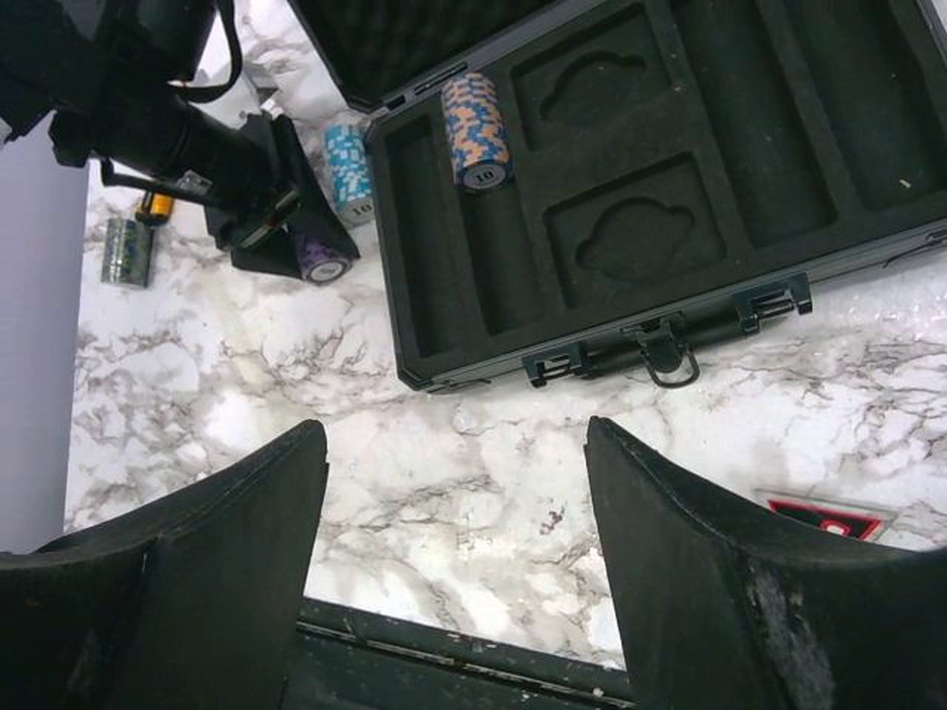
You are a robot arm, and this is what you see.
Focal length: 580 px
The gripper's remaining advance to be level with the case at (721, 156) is 21.4 centimetres.
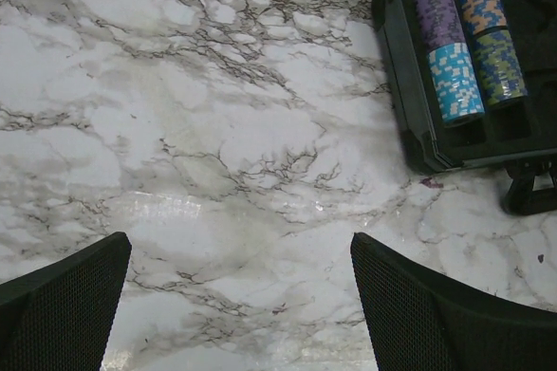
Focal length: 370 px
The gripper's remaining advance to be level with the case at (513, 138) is 19.5 centimetres.
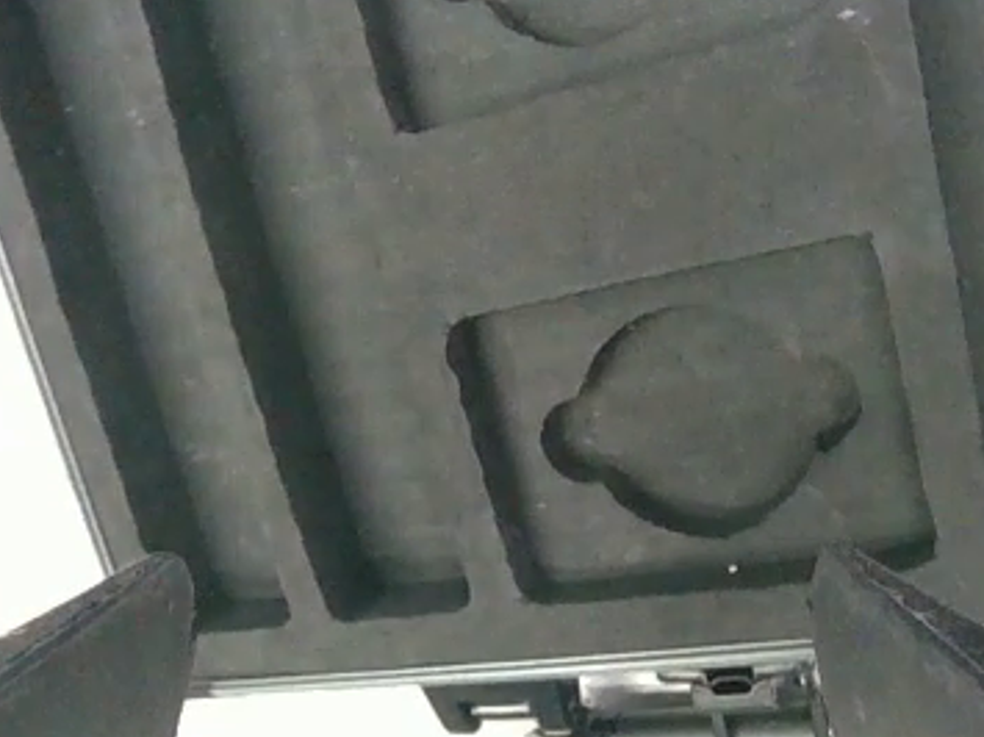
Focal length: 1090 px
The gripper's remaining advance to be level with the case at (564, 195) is 9.5 centimetres.
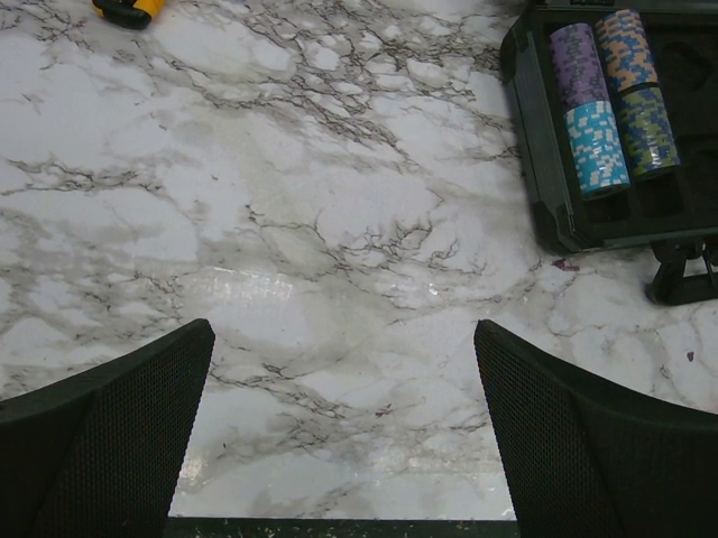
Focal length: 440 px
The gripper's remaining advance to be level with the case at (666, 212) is 19.2 centimetres.
